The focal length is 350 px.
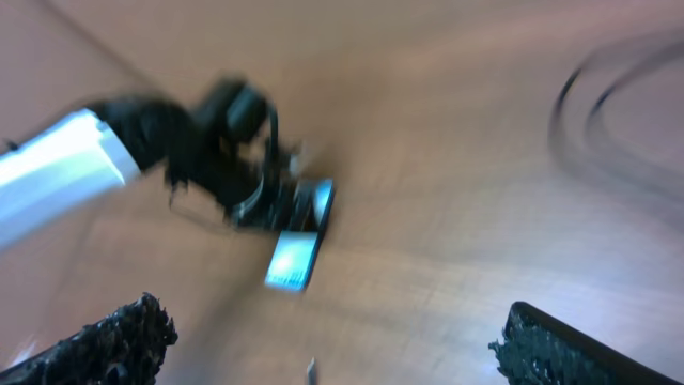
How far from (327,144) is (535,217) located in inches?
12.54

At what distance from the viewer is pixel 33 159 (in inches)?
10.63

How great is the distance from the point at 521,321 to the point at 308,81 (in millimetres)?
624

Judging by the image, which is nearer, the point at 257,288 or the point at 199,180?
the point at 199,180

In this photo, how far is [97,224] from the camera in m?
0.888

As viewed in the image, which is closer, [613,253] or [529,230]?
[613,253]

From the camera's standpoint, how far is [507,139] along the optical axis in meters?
0.407

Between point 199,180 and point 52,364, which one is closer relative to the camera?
point 52,364

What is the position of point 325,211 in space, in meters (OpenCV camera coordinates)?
(-0.019, 0.029, 0.501)

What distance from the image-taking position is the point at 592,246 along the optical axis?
0.323 m

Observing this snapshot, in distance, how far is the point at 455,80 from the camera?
0.479 metres

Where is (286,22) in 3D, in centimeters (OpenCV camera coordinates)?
(-9.7, -31.4, 64.6)

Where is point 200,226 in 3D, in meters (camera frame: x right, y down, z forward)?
(-0.261, 0.066, 0.651)

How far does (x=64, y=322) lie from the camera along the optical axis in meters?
0.781

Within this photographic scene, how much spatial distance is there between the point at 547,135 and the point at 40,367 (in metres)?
0.443

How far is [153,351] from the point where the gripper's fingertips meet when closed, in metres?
0.048

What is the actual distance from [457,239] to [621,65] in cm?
25.8

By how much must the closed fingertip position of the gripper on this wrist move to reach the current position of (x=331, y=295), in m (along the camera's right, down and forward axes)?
(-0.009, 0.100, 0.352)

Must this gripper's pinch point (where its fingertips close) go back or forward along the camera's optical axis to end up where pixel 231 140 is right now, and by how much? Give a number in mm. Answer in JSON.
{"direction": "forward", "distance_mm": 279}

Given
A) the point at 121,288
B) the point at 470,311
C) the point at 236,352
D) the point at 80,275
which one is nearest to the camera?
the point at 470,311

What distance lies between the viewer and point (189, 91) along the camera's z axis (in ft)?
2.953

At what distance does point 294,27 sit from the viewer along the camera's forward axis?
25.67 inches

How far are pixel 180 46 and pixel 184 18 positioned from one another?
10.5 cm

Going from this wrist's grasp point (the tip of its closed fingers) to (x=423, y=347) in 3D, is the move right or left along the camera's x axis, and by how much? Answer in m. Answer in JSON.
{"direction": "right", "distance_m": 0.090}

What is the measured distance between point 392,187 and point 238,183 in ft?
0.650

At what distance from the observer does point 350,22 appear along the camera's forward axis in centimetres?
61.3

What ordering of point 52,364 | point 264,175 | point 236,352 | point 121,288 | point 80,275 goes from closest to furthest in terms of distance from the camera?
point 52,364 < point 264,175 < point 236,352 < point 121,288 < point 80,275
